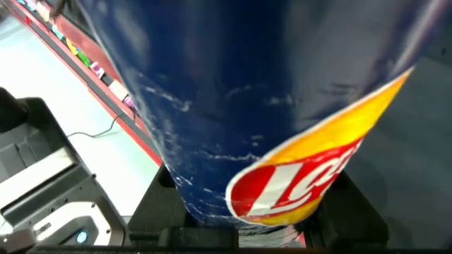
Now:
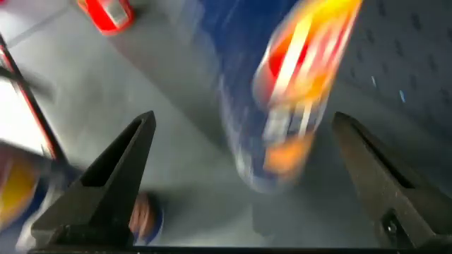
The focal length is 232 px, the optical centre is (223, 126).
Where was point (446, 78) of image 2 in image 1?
out of view
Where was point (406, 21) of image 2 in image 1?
out of view
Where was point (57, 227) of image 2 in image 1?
on the gripper
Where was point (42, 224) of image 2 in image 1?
on the gripper
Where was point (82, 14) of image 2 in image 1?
out of view
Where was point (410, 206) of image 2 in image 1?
on the gripper
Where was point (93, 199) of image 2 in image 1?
on the gripper
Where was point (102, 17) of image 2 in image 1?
out of view
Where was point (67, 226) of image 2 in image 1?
on the gripper
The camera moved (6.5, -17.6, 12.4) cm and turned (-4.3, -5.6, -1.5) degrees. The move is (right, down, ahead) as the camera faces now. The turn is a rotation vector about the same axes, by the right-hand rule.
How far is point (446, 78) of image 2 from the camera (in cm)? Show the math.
Match in image 1: out of view, so can't triangulate
Depth: about 17.8 cm
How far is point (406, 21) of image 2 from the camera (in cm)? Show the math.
Match in image 1: out of view, so can't triangulate
Depth: about 17.4 cm
